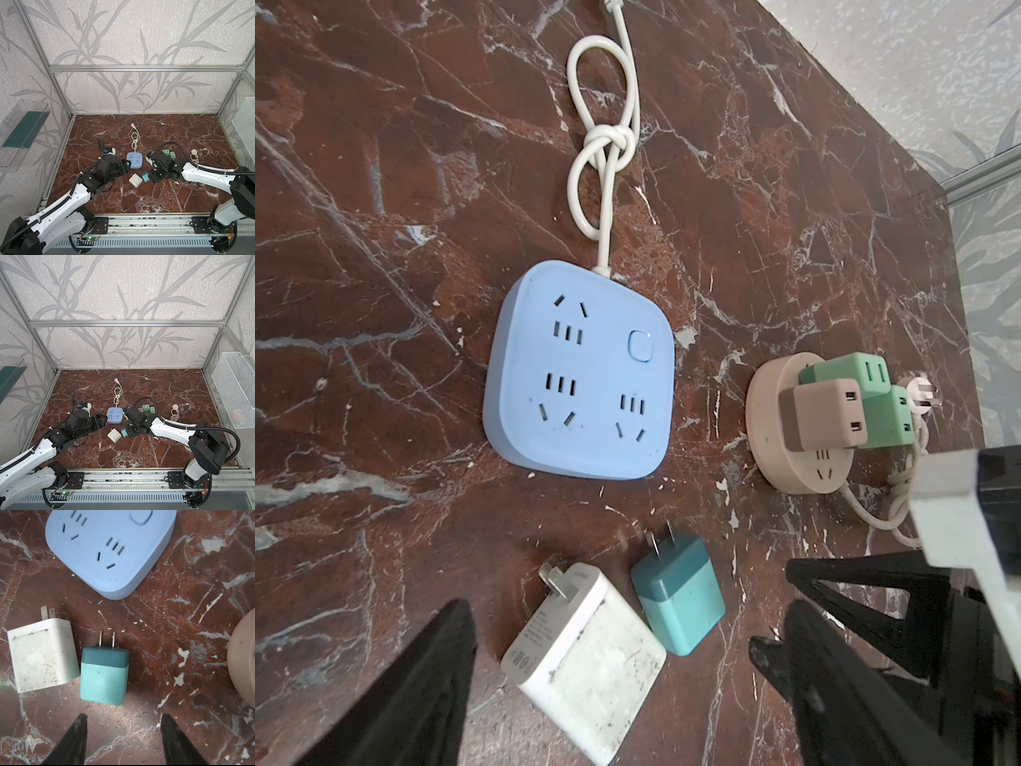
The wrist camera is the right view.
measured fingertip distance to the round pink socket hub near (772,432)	0.232 m
